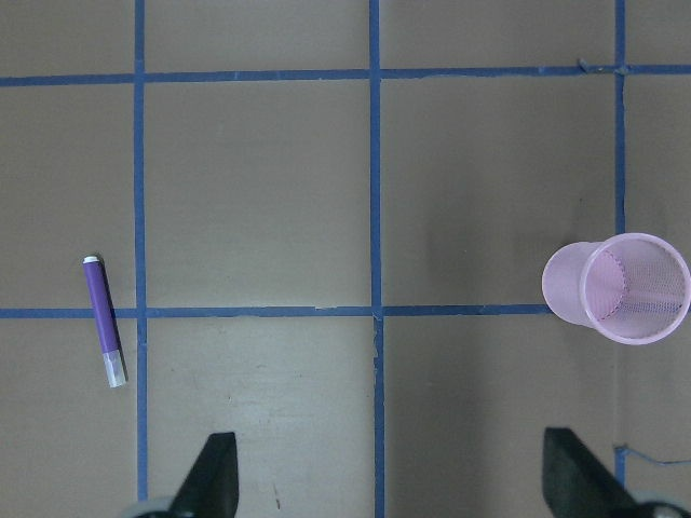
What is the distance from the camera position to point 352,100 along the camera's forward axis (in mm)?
508

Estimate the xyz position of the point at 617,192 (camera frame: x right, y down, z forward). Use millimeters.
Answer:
(269, -69, 502)

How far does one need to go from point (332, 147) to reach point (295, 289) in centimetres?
14.9

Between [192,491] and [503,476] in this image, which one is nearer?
[192,491]

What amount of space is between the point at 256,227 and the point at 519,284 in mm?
272

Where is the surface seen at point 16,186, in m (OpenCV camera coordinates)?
(-0.343, -0.077, 0.516)

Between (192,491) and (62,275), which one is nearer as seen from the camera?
(192,491)

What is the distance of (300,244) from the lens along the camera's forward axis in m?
0.508

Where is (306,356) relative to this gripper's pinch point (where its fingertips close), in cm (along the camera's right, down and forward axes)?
(-5.5, 4.0, 34.8)

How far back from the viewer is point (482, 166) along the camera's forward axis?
50.5 cm

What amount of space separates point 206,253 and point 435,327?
0.802ft

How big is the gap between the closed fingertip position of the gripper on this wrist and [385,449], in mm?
371

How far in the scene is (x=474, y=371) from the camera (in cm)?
50.4

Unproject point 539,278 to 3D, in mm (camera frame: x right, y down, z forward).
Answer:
(192, 18, 503)

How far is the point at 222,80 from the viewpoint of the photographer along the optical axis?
0.511 meters

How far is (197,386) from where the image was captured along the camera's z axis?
20.10 inches

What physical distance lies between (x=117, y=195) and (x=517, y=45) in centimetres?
43.5

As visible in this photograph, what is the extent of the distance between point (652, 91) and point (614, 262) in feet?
0.582

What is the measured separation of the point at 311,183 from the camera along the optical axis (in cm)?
50.8

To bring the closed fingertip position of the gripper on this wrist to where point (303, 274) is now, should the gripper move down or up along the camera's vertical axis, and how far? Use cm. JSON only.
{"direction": "up", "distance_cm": 4.4}

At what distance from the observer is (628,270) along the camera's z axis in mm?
485

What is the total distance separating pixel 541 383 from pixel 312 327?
0.237 metres

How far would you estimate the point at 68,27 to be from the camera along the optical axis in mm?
514

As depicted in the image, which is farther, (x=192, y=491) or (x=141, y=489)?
(x=141, y=489)

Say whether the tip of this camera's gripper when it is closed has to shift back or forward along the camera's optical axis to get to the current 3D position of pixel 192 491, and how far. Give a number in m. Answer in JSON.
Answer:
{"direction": "back", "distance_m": 0.048}
